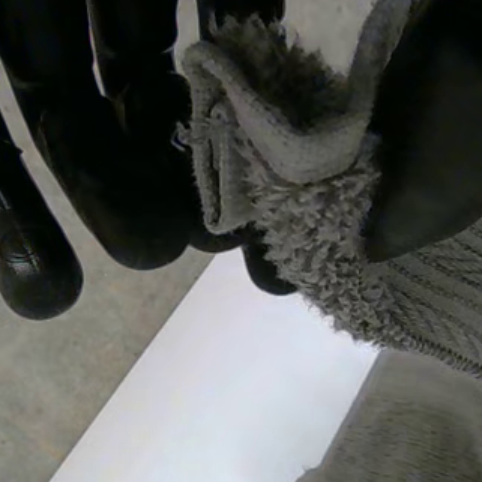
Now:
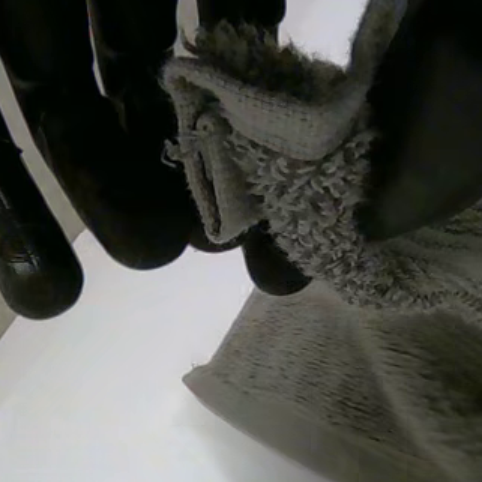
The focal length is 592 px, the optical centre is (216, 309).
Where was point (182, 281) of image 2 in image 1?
[289, 394]
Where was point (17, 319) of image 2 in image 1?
[98, 415]
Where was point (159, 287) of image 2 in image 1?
[263, 399]
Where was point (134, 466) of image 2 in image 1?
out of view
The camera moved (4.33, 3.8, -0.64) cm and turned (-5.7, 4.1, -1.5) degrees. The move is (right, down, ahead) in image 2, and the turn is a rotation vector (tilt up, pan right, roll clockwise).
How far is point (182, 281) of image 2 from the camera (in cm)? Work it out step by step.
In image 1: (289, 394)
Lens distortion: small
Corrected for the turn = (289, 394) rotated by (5.7, -4.1, 1.5) degrees = (244, 335)
Parallax in x = 244 - 182 = 62 px
Pixels from centre = 244 - 216 = 28 px
Depth = (focal length × move right - pixels from centre × move ahead) / parallax = (592 × 4.33 - 28 × (-0.64)) / 62 = (2563.36 - (-17.92)) / 62 = 2581.28 / 62 = 41.6 cm
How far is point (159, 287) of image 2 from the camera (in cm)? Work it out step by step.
In image 1: (263, 399)
Lens distortion: small
Corrected for the turn = (263, 399) rotated by (5.7, -4.1, 1.5) degrees = (219, 340)
Parallax in x = 219 - 159 = 60 px
Pixels from centre = 219 - 216 = 3 px
Depth = (focal length × move right - pixels from centre × move ahead) / parallax = (592 × 4.33 - 3 × (-0.64)) / 60 = (2563.36 - (-1.92)) / 60 = 2565.28 / 60 = 42.8 cm
